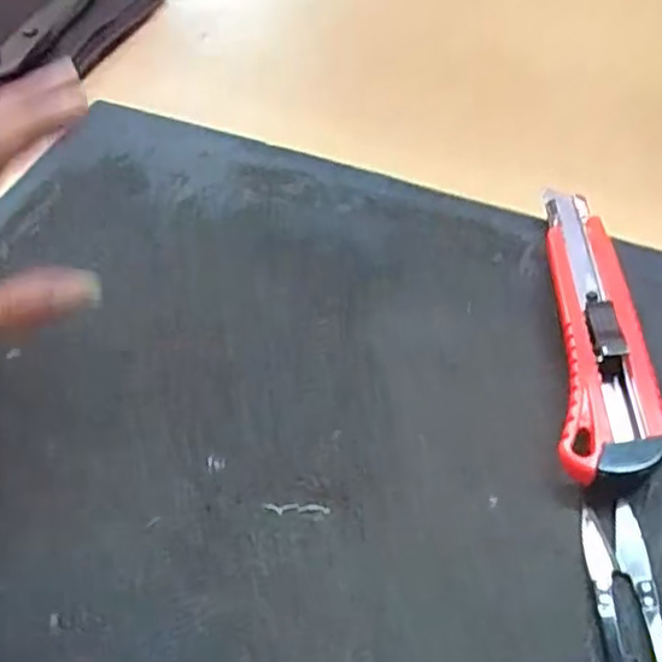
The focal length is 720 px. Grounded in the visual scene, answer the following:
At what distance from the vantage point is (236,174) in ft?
1.308

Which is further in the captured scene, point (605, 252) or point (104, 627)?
point (605, 252)

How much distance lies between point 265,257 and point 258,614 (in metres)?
0.179

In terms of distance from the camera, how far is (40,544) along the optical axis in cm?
27.4

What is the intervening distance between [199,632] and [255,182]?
0.236 m

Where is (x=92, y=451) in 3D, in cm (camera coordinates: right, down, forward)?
(-10.1, 5.1, 29.9)

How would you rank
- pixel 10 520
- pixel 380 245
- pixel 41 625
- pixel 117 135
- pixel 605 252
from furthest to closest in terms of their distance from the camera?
pixel 117 135, pixel 380 245, pixel 605 252, pixel 10 520, pixel 41 625

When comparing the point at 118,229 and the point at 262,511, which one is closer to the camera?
the point at 262,511

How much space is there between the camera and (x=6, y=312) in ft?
0.807

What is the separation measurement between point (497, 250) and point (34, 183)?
25.0 cm

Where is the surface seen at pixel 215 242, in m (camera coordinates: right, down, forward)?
(-0.061, -0.045, 0.380)

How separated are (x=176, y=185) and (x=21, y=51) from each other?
0.193m

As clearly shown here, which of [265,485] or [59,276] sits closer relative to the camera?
[59,276]

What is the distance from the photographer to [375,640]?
0.822ft

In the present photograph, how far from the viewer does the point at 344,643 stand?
25.0cm

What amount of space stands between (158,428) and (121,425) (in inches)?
0.70

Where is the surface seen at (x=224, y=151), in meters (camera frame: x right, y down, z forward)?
(-0.060, -0.100, 0.412)

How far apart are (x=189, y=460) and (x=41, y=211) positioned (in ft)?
0.592

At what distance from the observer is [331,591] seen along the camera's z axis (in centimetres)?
26.0

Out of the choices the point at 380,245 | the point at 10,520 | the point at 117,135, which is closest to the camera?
the point at 10,520

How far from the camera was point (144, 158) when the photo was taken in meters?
0.406

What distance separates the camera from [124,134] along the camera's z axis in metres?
0.417

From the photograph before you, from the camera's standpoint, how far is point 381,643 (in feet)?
0.820
